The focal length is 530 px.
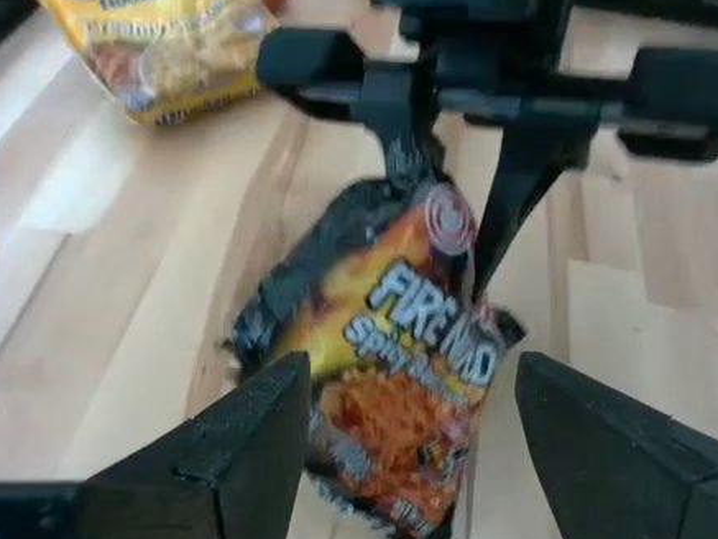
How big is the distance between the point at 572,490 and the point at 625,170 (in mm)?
313

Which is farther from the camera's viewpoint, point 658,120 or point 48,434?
point 48,434

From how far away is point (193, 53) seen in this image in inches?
13.00

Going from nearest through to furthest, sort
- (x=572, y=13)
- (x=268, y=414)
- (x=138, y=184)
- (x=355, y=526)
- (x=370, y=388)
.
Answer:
1. (x=268, y=414)
2. (x=370, y=388)
3. (x=355, y=526)
4. (x=138, y=184)
5. (x=572, y=13)

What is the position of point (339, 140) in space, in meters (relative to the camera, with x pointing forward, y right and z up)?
(0.346, -0.013, 0.083)

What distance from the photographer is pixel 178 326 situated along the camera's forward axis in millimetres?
265

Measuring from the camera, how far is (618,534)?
2.75 inches

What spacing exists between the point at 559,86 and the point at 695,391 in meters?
0.170

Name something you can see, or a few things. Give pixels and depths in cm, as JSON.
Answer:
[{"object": "packet", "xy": [388, 350], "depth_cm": 16.6}]

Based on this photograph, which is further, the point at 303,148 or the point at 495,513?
the point at 303,148

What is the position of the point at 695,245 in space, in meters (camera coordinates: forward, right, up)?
(0.310, 0.200, 0.014)

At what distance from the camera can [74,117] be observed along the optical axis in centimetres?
34.6

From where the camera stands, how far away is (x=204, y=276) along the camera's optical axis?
28.2 cm

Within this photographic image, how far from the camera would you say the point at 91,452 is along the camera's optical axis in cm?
22.8

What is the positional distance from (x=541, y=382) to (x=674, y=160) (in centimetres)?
16.8

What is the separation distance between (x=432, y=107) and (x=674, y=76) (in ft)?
0.296

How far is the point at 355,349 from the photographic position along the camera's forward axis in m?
0.164

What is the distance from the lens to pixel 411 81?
0.688 ft
